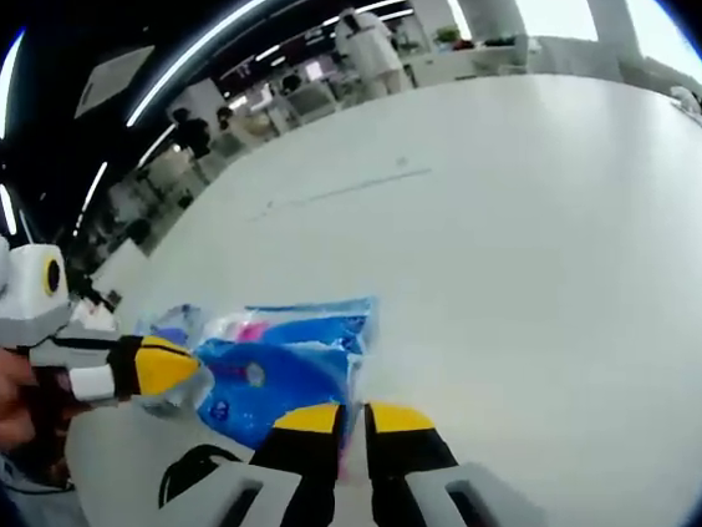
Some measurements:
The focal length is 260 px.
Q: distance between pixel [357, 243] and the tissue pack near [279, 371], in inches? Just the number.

5.0

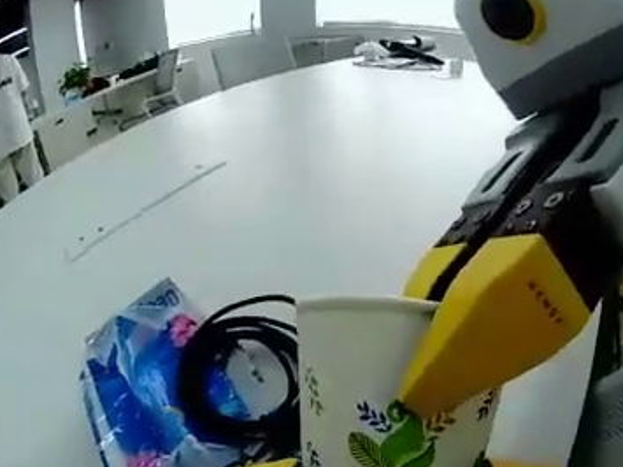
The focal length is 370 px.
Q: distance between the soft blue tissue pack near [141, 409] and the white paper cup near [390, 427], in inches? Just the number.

7.5

